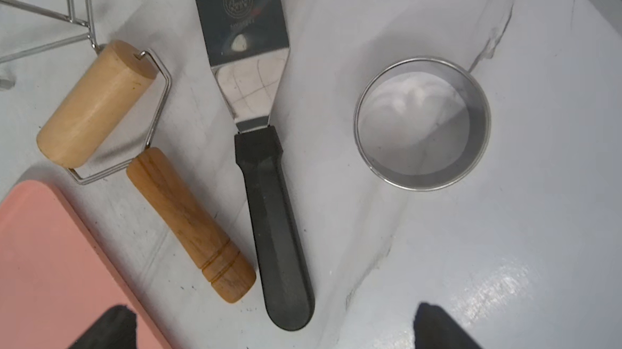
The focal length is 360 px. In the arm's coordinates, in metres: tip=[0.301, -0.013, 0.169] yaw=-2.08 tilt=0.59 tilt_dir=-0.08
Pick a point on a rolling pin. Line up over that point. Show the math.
Rolling pin: pixel (120, 75)
Where the gripper would land: (339, 218)
Gap right in the picture ~ -0.146 m
Gap up in the picture ~ 0.091 m
Picture right, in the arm's axes = (cos(yaw), sin(yaw)) = (cos(-2.08), sin(-2.08)) = (-0.487, -0.873)
Picture up, in the arm's axes = (-sin(yaw), cos(yaw)) = (0.873, -0.487)
Move = gap right * picture right + gap up * picture up = -0.146 * (-0.487, -0.873) + 0.091 * (0.873, -0.487) = (0.151, 0.083) m
Target = tip + move = (0.301, -0.013) + (0.151, 0.083) = (0.452, 0.070) m
Distance to move = sqrt(0.151**2 + 0.083**2) = 0.172 m
Lined up before moving (within 0.02 m)? 0.172 >= 0.02, so no
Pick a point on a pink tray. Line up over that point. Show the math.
Pink tray: pixel (34, 282)
Where the gripper would land: (339, 218)
Gap right in the picture ~ -0.261 m
Gap up in the picture ~ -0.066 m
Picture right, in the arm's axes = (cos(yaw), sin(yaw)) = (cos(-2.08), sin(-2.08)) = (-0.487, -0.873)
Picture up, in the arm's axes = (-sin(yaw), cos(yaw)) = (0.873, -0.487)
Move = gap right * picture right + gap up * picture up = -0.261 * (-0.487, -0.873) + (-0.066) * (0.873, -0.487) = (0.069, 0.260) m
Target = tip + move = (0.301, -0.013) + (0.069, 0.260) = (0.370, 0.247) m
Distance to move = sqrt(0.069**2 + 0.260**2) = 0.269 m
Lined up before moving (within 0.02 m)? 0.269 >= 0.02, so no
